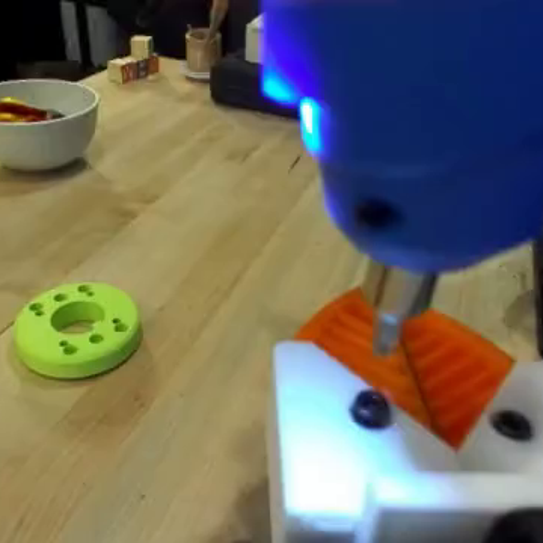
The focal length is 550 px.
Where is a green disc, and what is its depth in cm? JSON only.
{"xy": [76, 325], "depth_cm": 41.7}
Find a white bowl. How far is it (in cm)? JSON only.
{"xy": [32, 145], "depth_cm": 57.7}
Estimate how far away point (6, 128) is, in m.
0.555
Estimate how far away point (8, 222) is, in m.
0.540
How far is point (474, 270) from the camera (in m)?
0.513
